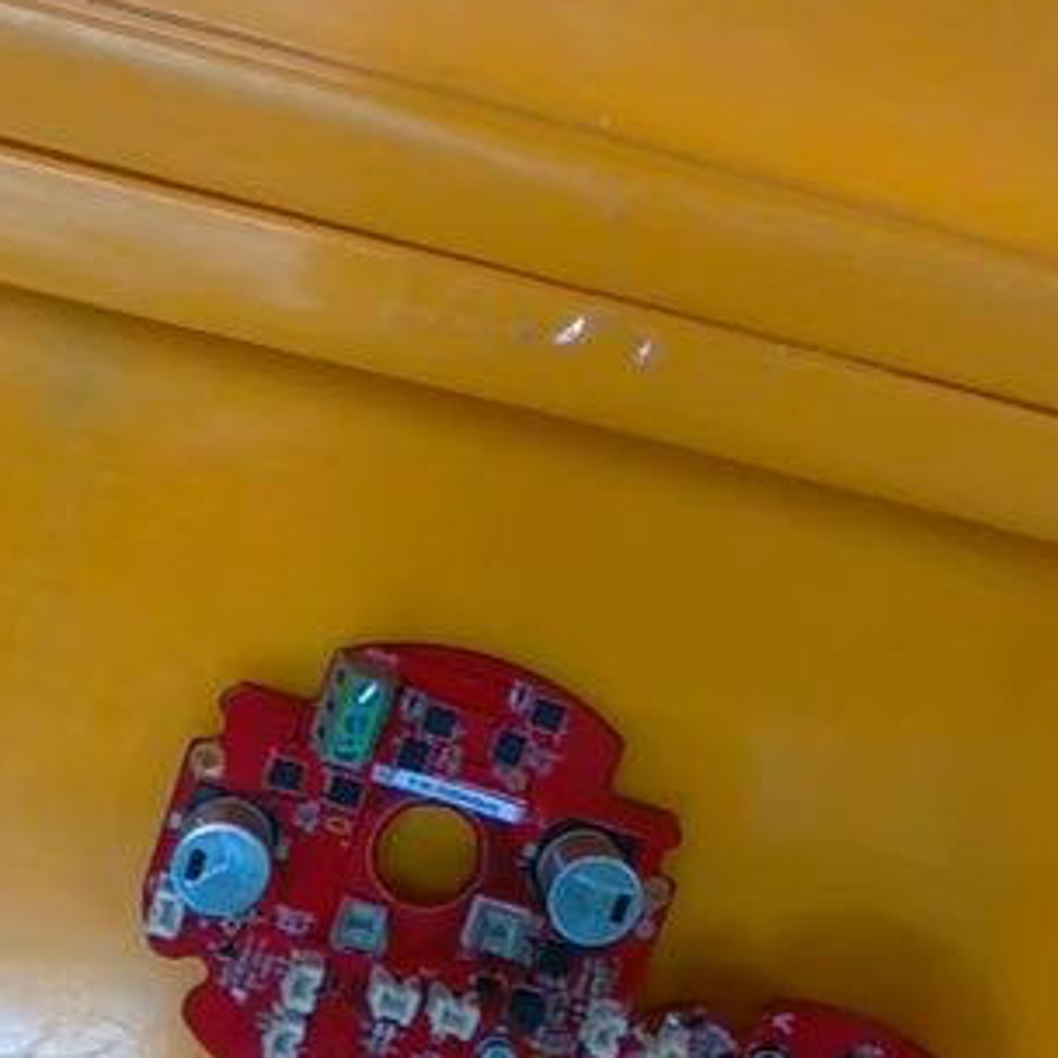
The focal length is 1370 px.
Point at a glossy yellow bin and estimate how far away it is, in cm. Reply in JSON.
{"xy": [116, 130], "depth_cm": 15.5}
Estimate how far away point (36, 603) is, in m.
0.237
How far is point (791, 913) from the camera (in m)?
0.260
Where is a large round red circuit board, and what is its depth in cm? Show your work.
Pixel: (328, 990)
Endpoints: (167, 808), (646, 968)
Size in the image = √((646 - 167)² + (968 - 808)²) = 505 px
Real size ≈ 9.2 cm
Distance from the camera = focal length · real size / size in the image = 1370 · 9.2 / 505 = 25.0 cm
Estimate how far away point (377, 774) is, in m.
0.241
